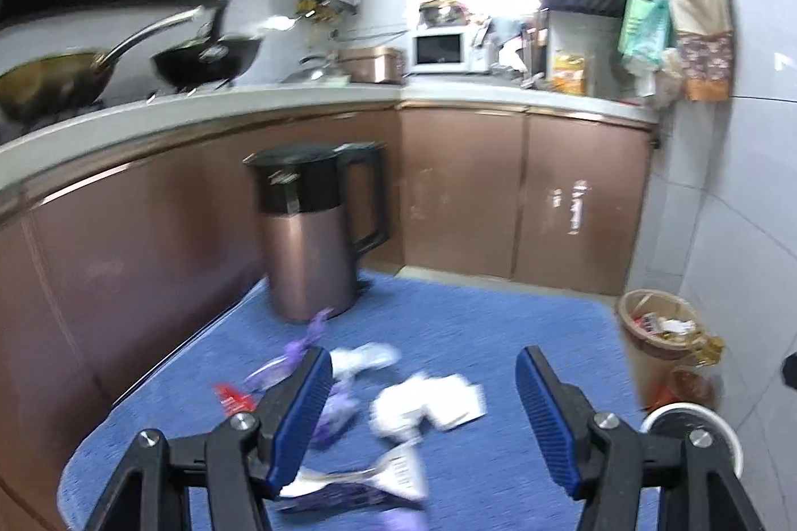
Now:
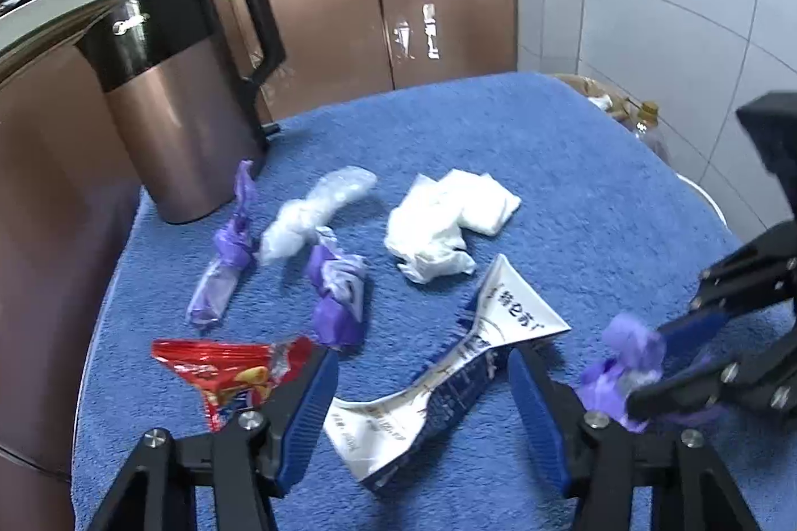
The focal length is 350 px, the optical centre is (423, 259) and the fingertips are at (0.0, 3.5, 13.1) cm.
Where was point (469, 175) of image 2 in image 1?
[461, 382]
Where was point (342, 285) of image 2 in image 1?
[335, 411]
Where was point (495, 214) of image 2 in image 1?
[453, 417]
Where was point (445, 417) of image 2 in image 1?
[332, 502]
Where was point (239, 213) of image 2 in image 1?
[308, 340]
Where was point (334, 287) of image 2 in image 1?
[330, 409]
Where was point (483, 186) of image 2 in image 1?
[459, 394]
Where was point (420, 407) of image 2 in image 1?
[321, 486]
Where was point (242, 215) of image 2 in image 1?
[308, 342]
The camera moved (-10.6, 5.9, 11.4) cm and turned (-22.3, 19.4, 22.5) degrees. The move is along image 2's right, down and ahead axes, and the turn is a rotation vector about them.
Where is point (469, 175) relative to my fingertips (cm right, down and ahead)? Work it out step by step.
Match in image 1: (461, 382)
Lens distortion: small
Corrected for the turn = (461, 382) rotated by (22.3, -19.4, -22.5) degrees = (360, 244)
Disparity in x = 360 - 469 = -109 px
Pixels from centre = 360 - 423 = -63 px
Depth = (focal length · move right - pixels from centre · move ahead) / disparity = (350 · (-10.6) - (-63) · 11.4) / (-109) = (-3710 - (-718.2)) / (-109) = -2991.8 / (-109) = 27.4 cm
Right of the camera ≈ 3.6 cm
Down from the camera ≈ -6.8 cm
Offset = (right, down, depth) - fingertips = (3.6, -6.8, 27.4) - (0.0, 3.5, 13.1) = (3.6, -10.3, 14.3) cm
Between the fingers? no
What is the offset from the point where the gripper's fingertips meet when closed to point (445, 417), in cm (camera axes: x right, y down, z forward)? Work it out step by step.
Match in image 1: (332, 502)
Lens distortion: significant, but it mostly cancels in the depth
Corrected for the turn = (332, 502) rotated by (22.3, -19.4, -22.5) degrees = (295, 387)
Disparity in x = 295 - 445 = -150 px
Pixels from centre = 295 - 423 = -128 px
Depth = (focal length · move right - pixels from centre · move ahead) / disparity = (350 · (-10.6) - (-128) · 11.4) / (-150) = (-3710 - (-1459.2)) / (-150) = -2250.8 / (-150) = 15.0 cm
Right of the camera ≈ 1.0 cm
Down from the camera ≈ 7.3 cm
Offset = (right, down, depth) - fingertips = (1.0, 7.3, 15.0) - (0.0, 3.5, 13.1) = (1.0, 3.8, 1.9) cm
Between the fingers? no
